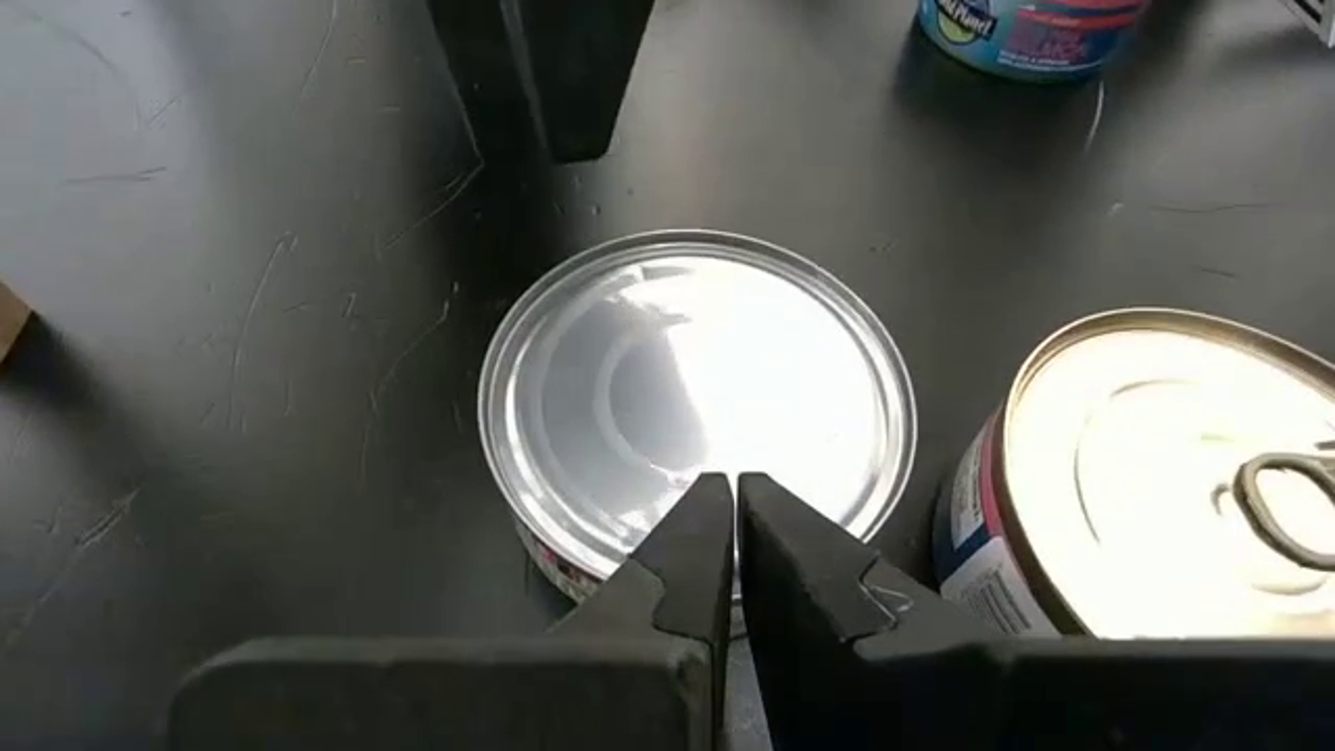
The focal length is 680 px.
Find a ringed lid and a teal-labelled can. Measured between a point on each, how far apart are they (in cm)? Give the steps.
Ringed lid: at (693, 357), depth ≈ 13.2 cm
Teal-labelled can: at (1027, 40), depth ≈ 23.9 cm
Gap in the image plane ≈ 17.0 cm
Depth gap = 23.9 - 13.2 = 10.7 cm
Straight-line distance = √(gap in the image plane² + depth gap²) = √(17.0² + 10.7²) = 20.1 cm
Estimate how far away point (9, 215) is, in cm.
18.9
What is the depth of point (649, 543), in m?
0.08
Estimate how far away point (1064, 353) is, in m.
0.13
